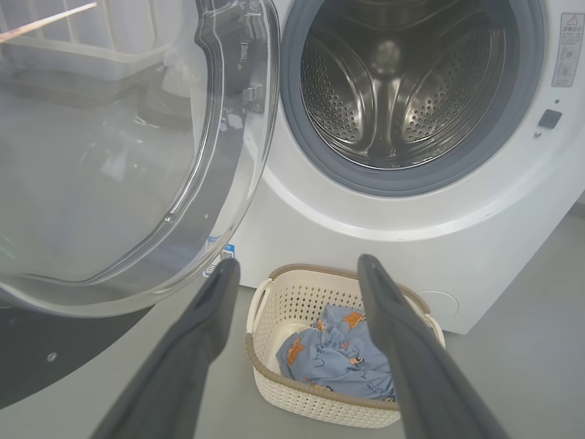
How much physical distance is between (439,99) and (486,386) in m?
0.503

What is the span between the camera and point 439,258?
0.489 meters

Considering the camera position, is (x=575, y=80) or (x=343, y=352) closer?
(x=575, y=80)

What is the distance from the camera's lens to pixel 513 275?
1.579ft

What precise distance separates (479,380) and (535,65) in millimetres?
517

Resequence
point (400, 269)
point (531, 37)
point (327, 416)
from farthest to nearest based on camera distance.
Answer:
1. point (400, 269)
2. point (327, 416)
3. point (531, 37)

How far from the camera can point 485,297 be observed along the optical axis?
52.1cm

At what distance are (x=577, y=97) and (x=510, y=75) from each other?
8.3 cm

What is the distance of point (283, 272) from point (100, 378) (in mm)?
322

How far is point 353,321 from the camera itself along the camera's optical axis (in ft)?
1.722

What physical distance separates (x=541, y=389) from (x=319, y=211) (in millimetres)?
534

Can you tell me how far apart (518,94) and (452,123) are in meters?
0.085

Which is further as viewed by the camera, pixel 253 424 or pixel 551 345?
pixel 551 345

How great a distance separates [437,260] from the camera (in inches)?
19.42

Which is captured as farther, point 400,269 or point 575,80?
point 400,269

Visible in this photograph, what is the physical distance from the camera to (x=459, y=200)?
44.1cm

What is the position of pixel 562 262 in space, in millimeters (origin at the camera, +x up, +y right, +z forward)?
(-129, 803, 857)

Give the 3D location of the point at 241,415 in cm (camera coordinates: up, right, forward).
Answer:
(-29.2, -7.6, 45.7)

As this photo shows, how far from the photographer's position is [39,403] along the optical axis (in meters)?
0.435

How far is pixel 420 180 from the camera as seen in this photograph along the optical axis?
43.5 centimetres

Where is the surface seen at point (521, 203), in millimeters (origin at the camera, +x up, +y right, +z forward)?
(22, 319, 405)

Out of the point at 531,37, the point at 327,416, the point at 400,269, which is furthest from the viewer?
the point at 400,269

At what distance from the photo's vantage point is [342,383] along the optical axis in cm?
42.7
